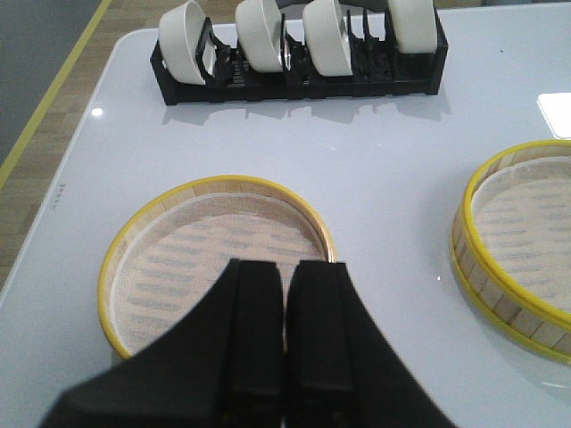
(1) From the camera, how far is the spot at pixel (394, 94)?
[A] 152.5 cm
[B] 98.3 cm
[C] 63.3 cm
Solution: C
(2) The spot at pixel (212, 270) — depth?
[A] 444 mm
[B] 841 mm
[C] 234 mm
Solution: A
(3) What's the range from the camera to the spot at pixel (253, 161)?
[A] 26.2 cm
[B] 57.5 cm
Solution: B
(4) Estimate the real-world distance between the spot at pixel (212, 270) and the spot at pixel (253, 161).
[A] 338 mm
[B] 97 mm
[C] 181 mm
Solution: C
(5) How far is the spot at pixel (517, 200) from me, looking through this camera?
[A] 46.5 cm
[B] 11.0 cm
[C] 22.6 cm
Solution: A
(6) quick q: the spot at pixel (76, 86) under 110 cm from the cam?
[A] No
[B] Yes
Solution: A
